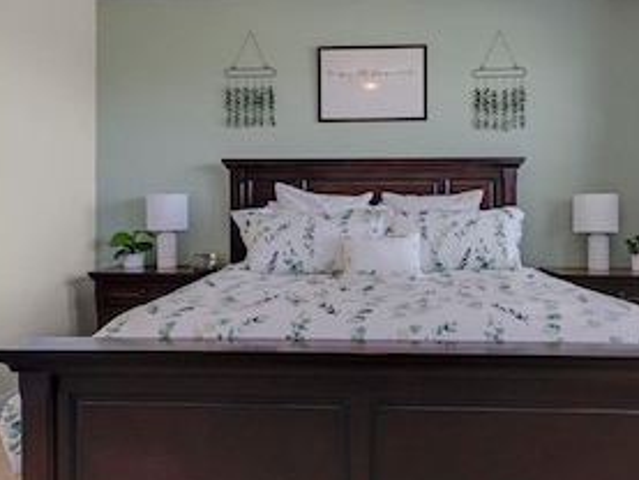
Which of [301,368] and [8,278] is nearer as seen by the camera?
[301,368]

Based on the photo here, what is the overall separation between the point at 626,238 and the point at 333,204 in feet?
6.44

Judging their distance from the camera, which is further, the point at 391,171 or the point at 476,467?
the point at 391,171

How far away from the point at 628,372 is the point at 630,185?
2.89 metres

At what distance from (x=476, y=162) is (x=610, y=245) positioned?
1038 millimetres

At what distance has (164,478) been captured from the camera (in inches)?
71.5

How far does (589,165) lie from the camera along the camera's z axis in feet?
13.9

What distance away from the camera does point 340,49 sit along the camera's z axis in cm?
426

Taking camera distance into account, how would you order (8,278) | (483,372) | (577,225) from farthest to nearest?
(577,225) → (8,278) → (483,372)

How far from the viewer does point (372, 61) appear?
4.25 meters

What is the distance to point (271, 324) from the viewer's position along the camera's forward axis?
2025mm

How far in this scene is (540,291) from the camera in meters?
2.57

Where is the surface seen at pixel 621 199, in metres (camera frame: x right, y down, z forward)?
(1.99, -0.27, 4.22)

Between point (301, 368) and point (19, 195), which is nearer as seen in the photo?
point (301, 368)

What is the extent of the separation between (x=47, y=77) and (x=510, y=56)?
115 inches

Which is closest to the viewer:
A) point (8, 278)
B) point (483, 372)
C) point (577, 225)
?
point (483, 372)

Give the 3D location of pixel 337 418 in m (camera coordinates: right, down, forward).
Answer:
(0.05, 0.50, 1.80)

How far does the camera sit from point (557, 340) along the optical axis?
190 centimetres

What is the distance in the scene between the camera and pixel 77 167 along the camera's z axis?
4.18 m

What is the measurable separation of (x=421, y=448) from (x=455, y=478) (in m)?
0.12

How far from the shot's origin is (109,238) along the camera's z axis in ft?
14.6

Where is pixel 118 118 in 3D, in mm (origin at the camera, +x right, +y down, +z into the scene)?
(-1392, -844, 4411)

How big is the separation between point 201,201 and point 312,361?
2.82m
